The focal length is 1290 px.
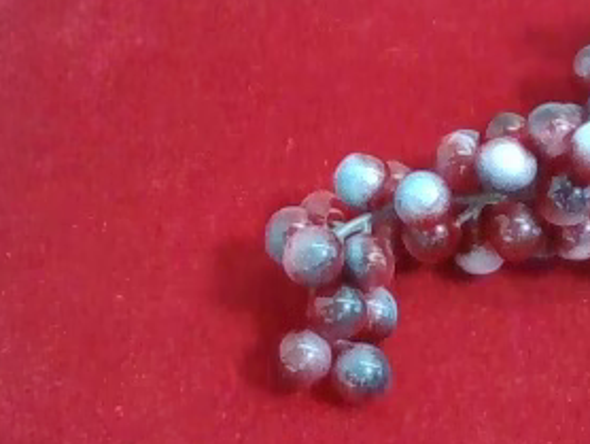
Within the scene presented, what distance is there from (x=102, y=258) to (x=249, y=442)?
8.5 cm

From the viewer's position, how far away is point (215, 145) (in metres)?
0.463

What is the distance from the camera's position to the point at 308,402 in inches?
15.88

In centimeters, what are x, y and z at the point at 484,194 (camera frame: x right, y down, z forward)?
(6.0, -0.9, 40.9)

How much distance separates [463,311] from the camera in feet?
1.389

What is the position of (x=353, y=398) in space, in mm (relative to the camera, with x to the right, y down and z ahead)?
(18, 54, 395)

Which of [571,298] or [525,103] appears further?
[525,103]

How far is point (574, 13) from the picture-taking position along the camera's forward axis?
50.3 cm

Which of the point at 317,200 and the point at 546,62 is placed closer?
the point at 317,200

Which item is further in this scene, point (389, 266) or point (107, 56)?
point (107, 56)

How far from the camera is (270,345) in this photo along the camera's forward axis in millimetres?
415

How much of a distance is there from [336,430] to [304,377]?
0.020 m

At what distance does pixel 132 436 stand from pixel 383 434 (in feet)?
0.252

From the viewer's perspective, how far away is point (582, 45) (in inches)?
19.42

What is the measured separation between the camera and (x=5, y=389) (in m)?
0.406

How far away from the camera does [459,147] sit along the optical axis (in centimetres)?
41.1

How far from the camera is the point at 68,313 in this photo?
42.2 centimetres

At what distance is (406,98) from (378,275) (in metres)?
0.098

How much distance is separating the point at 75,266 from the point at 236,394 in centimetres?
7.2

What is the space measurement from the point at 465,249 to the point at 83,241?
0.420 feet

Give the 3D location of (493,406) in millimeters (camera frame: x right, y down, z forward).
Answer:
(62, 58, 402)
